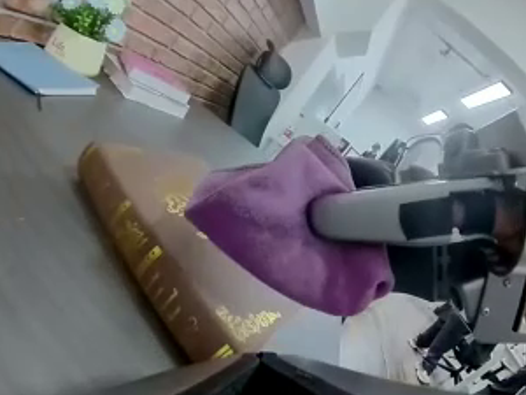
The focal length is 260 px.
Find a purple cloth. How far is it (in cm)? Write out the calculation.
Location: (251, 211)
Edge pixels: (255, 166), (321, 309)
Size in the image = √((321 − 255)² + (309 − 166)²) = 157 px
True size ≈ 9.0 cm
Distance from the camera = focal length × true size / size in the image = 260 × 9.0 / 157 = 14.9 cm
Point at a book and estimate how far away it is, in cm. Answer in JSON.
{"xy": [207, 302], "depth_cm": 15.7}
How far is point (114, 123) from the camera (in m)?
0.375
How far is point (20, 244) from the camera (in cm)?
14.4
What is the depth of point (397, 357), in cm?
219.3
